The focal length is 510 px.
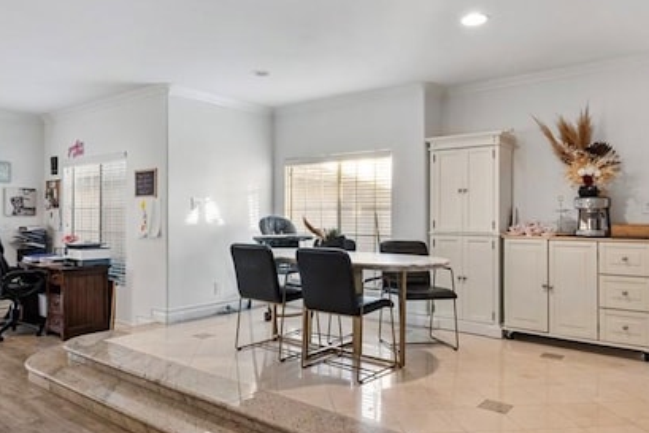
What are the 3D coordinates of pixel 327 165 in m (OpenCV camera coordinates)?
(0.04, -0.62, 6.19)

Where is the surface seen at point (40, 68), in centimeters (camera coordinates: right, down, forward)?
(-266, -138, 474)

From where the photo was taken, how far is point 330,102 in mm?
6065

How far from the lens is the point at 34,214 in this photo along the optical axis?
22.4 ft

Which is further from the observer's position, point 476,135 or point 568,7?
point 476,135

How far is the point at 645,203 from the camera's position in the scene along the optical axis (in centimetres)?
448

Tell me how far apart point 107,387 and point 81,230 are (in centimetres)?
327

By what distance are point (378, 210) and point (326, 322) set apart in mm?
1387

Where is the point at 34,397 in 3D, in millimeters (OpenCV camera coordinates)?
(-2127, 1323, 3737)

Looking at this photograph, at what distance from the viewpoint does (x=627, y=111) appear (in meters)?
4.54

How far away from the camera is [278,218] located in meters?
5.91

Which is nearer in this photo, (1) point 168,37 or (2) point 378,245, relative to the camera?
(1) point 168,37

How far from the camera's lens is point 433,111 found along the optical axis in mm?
5484

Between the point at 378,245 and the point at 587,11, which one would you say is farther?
the point at 378,245

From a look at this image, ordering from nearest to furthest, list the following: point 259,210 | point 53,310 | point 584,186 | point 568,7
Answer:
1. point 568,7
2. point 584,186
3. point 53,310
4. point 259,210

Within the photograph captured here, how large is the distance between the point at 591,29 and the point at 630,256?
1.83m

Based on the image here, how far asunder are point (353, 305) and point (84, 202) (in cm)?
441

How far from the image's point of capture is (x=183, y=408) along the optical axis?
3.27 metres

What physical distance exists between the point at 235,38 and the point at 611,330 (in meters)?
3.88

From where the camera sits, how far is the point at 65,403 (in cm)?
365

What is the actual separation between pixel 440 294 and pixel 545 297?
1074mm

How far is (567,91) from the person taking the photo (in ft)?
15.9

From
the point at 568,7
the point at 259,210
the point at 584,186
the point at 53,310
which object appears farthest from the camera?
the point at 259,210
